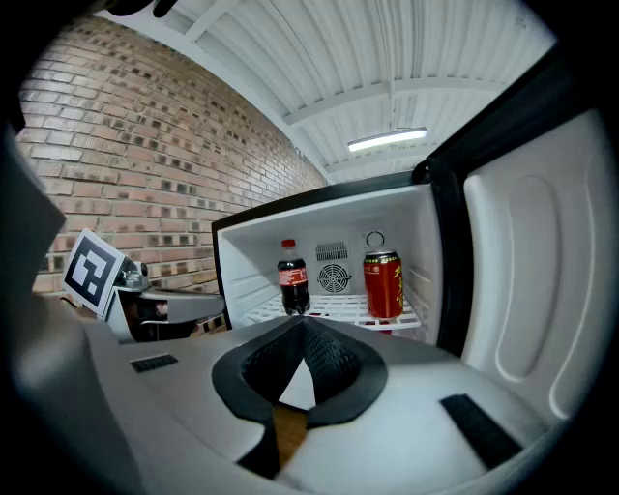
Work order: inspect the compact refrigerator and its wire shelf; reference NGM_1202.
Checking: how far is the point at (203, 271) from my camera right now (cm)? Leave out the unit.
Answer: 58.9
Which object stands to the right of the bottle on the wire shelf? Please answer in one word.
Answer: Can
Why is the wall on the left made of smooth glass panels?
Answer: It is made of bricks, not glass.
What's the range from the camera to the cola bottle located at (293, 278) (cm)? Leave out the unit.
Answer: 28.2
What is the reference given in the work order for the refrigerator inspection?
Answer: The reference given in the work order is NGM_1202.
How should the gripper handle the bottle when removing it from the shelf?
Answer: It should grasp the bottle gently around its body and keep it upright while lifting it clear of the shelf.
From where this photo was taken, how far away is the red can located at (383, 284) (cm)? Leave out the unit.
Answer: 21.2
